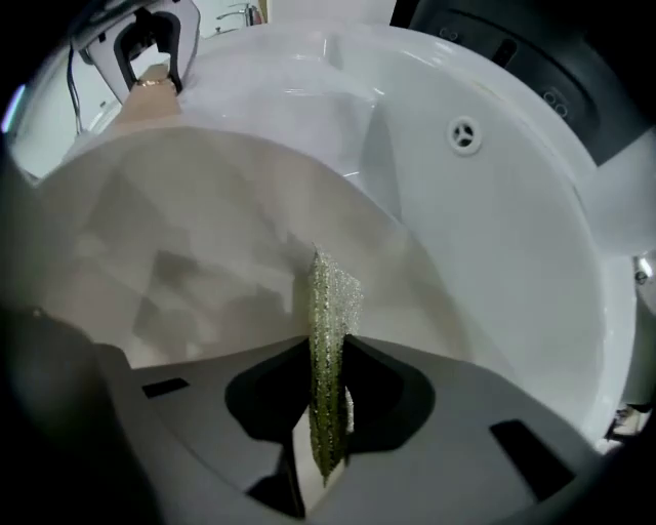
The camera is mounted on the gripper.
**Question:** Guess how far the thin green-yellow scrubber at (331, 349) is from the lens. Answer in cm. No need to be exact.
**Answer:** 8 centimeters

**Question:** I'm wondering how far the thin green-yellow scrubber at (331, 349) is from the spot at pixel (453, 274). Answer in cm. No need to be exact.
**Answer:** 11 centimeters

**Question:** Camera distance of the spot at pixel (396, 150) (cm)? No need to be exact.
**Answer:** 13 centimeters

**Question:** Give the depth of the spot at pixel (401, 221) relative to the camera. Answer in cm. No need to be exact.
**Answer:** 15 centimeters

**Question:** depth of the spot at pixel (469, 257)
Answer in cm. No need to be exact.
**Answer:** 9 centimeters

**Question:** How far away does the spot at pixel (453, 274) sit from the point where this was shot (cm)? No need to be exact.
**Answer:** 11 centimeters

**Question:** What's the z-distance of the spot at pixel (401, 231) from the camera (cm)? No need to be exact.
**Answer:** 14 centimeters

